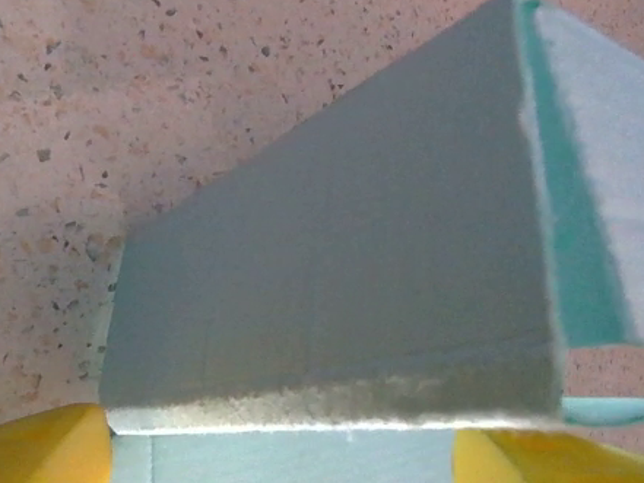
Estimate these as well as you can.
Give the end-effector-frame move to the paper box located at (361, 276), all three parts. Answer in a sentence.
That's 1.0 centimetres right, 3.7 centimetres up and 0.9 centimetres back.
